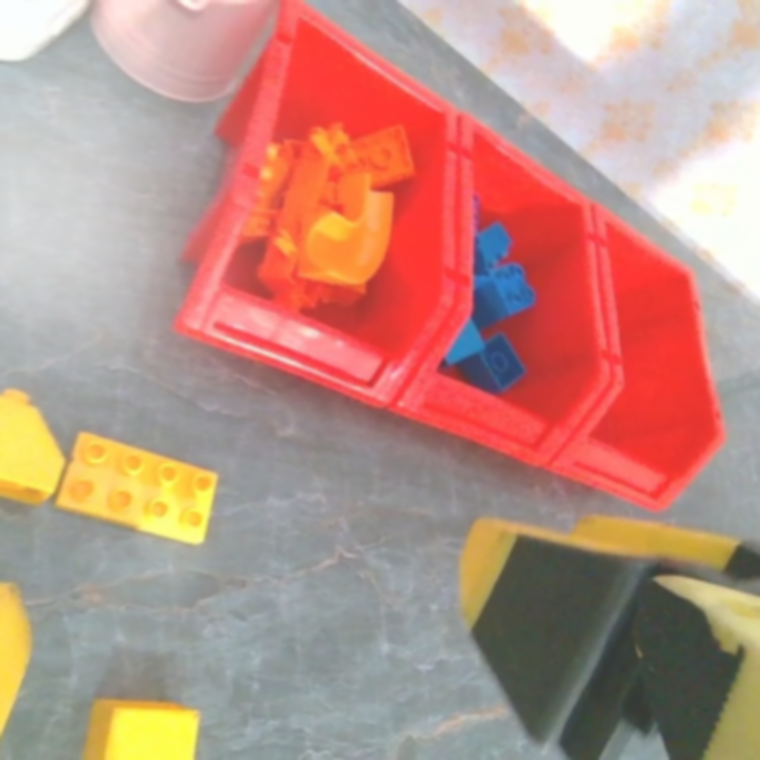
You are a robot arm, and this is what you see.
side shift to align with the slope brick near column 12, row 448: left: 11.4 centimetres
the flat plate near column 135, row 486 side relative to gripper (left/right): left
